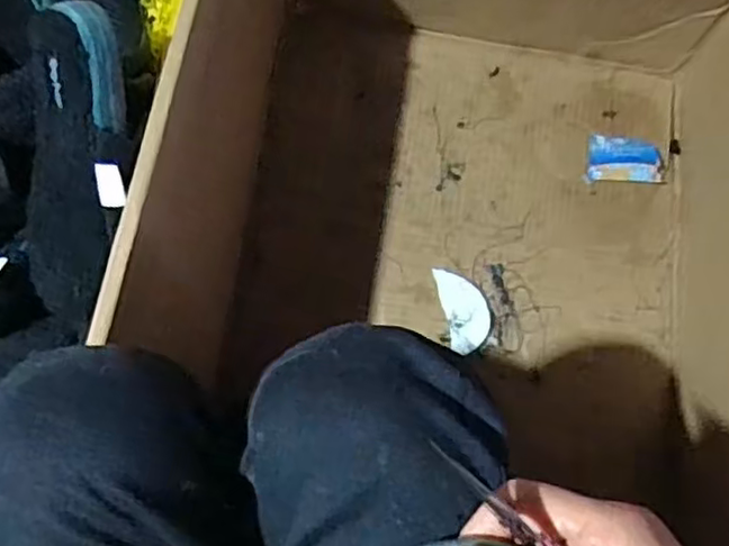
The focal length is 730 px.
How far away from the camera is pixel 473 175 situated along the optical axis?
79.4 cm

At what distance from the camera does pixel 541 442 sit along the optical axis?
0.709 m

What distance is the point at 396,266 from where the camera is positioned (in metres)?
0.761

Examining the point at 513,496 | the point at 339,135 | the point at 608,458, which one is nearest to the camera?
the point at 513,496

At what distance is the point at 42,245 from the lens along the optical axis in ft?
1.743

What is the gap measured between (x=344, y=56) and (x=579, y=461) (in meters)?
0.486

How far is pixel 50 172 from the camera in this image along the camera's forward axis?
1.681 feet

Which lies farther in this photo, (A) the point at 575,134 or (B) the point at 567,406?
(A) the point at 575,134

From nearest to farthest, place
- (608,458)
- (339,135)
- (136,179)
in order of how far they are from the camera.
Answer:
(136,179)
(608,458)
(339,135)

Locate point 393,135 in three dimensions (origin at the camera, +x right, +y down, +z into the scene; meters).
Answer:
(0.032, -0.152, 0.805)

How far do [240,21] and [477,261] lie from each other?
0.345 meters

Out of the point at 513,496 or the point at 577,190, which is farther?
the point at 577,190

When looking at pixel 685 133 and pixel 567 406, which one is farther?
pixel 685 133

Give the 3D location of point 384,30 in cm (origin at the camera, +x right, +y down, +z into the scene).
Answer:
(2.2, -26.5, 79.6)

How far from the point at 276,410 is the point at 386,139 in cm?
53.7

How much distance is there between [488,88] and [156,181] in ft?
1.548

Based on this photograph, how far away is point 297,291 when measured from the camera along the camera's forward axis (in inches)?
28.56

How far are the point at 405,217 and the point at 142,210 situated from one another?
14.49 inches

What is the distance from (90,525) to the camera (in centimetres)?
27.2

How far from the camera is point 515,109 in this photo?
0.823 metres

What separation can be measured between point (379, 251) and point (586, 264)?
225mm

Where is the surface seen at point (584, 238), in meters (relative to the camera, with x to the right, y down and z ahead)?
(0.240, -0.037, 0.794)

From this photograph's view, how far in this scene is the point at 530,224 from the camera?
0.785m
